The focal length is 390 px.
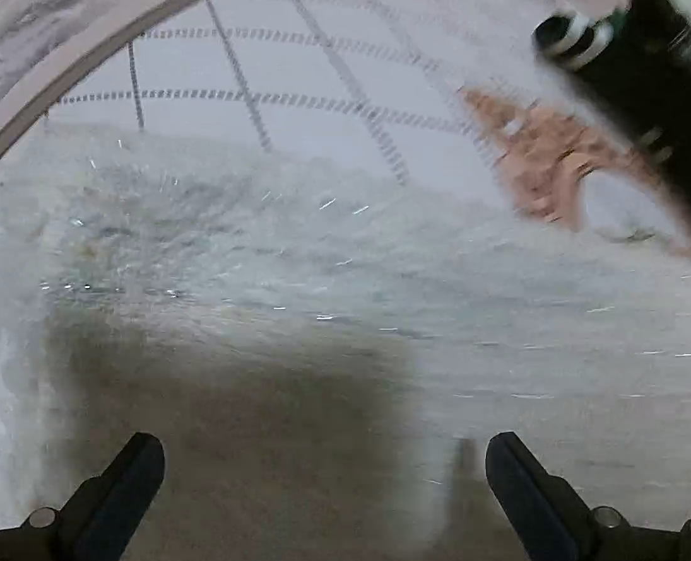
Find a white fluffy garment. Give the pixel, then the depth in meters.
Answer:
[322, 285], 0.160 meters

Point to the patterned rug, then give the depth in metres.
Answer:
[310, 45], 0.205 metres

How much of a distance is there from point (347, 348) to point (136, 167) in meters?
0.13

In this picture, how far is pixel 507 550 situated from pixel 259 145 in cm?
22.6

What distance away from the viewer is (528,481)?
0.08m

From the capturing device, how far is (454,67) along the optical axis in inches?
8.66

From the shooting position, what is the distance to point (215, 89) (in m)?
0.18

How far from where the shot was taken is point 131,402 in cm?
13.1

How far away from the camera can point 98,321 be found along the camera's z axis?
0.14 meters

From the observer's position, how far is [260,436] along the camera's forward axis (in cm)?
13.7

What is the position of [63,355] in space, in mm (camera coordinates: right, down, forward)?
(-121, 29, 131)

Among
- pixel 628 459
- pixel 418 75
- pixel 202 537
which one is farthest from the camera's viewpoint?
pixel 418 75

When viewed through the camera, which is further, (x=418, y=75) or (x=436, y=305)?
(x=418, y=75)

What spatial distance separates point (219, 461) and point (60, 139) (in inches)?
7.40

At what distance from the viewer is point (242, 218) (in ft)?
0.53

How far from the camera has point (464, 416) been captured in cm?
15.3

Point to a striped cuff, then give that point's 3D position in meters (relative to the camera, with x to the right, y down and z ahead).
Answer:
(577, 40), at (0.178, -0.190, 0.214)

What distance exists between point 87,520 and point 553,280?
212 millimetres

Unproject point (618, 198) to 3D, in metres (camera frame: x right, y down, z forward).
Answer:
(0.187, -0.062, 0.214)
